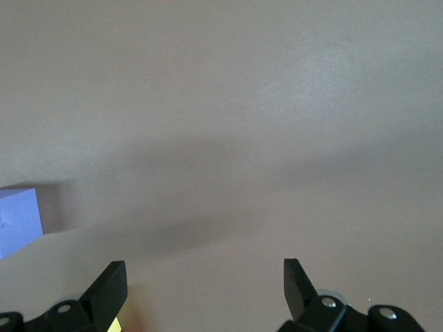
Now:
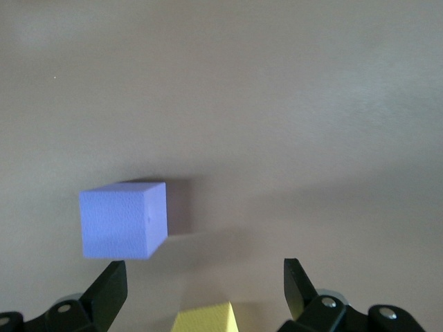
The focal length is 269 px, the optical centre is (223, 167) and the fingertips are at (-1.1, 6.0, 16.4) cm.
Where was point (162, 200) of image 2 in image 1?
[27, 204]
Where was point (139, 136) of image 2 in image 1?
[5, 147]
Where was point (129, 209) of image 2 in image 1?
out of view
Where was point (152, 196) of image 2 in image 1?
[10, 202]
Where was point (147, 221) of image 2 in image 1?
[2, 226]
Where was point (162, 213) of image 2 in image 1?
[27, 216]
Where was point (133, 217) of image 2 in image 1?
out of view
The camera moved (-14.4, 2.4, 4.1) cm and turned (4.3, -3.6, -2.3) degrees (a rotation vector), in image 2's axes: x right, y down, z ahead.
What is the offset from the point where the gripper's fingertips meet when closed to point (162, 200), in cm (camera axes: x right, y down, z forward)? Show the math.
Same point in image 1: (27, 204)
Lens distortion: small
Without the rotation = (27, 204) rotated by (-4.3, 3.6, 2.3) degrees = (48, 215)
Shift in x = 48 - 162 = -114 px
Pixels from centre = 48 - 223 = -175 px
Depth = (focal length * move right - pixels from centre * move ahead) / shift = (269 * (-14.4) - (-175) * 4.1) / (-114) = (-3873.6 - (-717.5)) / (-114) = -3156.1 / (-114) = 27.7 cm
Right of the camera = (x - centre x) * depth / focal length = (162 - 223) * 27.7 / 269 = -6.3 cm
Down from the camera = (y - centre y) * depth / focal length = (200 - 167) * 27.7 / 269 = 3.4 cm
Offset = (right, down, depth) - fingertips = (-6.3, 3.4, 27.7) - (-1.1, 6.0, 16.4) = (-5.2, -2.6, 11.3) cm
If I closed now, would that point be between the fingertips? no
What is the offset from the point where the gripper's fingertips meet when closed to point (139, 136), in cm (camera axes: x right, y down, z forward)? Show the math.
Same point in image 1: (5, 147)
Lens distortion: small
Without the rotation = (5, 147) rotated by (-4.3, 3.6, 2.3) degrees = (33, 160)
Shift in x = 33 - 139 = -106 px
Pixels from centre = 33 - 223 = -190 px
Depth = (focal length * move right - pixels from centre * move ahead) / shift = (269 * (-14.4) - (-190) * 4.1) / (-106) = (-3873.6 - (-779)) / (-106) = -3094.6 / (-106) = 29.2 cm
Right of the camera = (x - centre x) * depth / focal length = (139 - 223) * 29.2 / 269 = -9.1 cm
Down from the camera = (y - centre y) * depth / focal length = (136 - 167) * 29.2 / 269 = -3.4 cm
Offset = (right, down, depth) - fingertips = (-9.1, -3.4, 29.2) - (-1.1, 6.0, 16.4) = (-8.0, -9.4, 12.8) cm
If I closed now, would that point be between the fingertips? no
